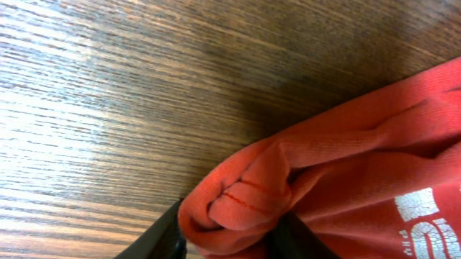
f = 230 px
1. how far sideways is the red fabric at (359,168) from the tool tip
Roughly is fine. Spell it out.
Right five centimetres.
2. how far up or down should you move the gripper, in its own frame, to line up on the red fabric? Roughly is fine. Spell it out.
Up two centimetres.
